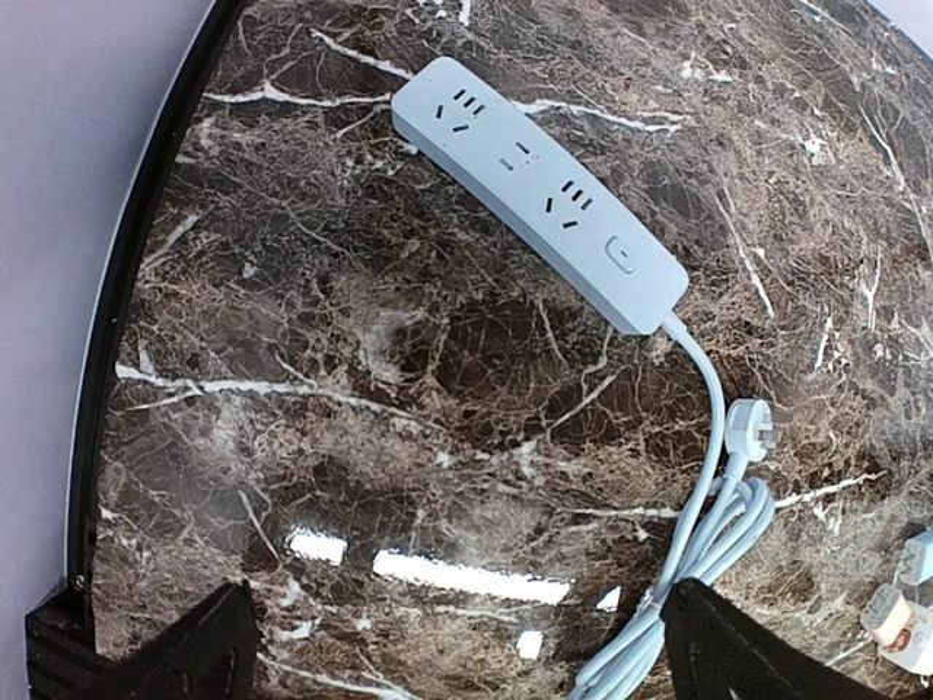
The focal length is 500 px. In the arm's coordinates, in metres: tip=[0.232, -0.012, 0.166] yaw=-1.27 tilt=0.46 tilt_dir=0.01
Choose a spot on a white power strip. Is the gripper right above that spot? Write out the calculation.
White power strip: pixel (448, 113)
Where the gripper would land: (419, 466)
Error right in the image ≈ 0.014 m
Error up in the image ≈ 0.171 m
Image right, in the arm's axes = (cos(yaw), sin(yaw)) = (cos(-1.27), sin(-1.27)) = (0.296, -0.955)
Image up, in the arm's axes = (-sin(yaw), cos(yaw)) = (0.955, 0.296)
Move = error right × image right + error up × image up = 0.014 × (0.296, -0.955) + 0.171 × (0.955, 0.296) = (0.167, 0.037) m
New position = tip + move = (0.232, -0.012) + (0.167, 0.037) = (0.399, 0.025) m
Length of the move = √(0.167² + 0.037²) = 0.171 m
Lined up (within 0.02 m)? 0.171 ≥ 0.02, so no
